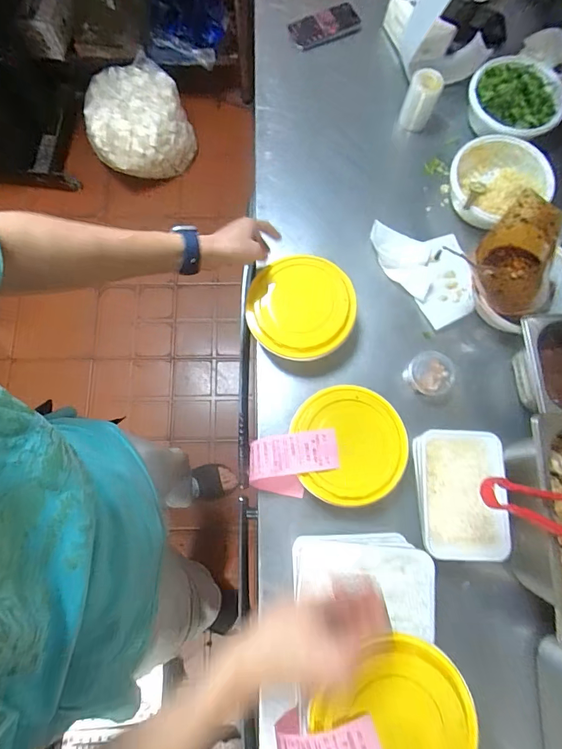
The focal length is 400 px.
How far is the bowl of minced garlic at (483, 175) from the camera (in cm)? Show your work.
Endpoints: (449, 182), (555, 182)
Real size ≈ 18.8 cm
Apparent size = 555 − 449 = 106 px
Depth = focal length × real size ÷ apparent size = 400 × 18.8 ÷ 106 = 70.9 cm
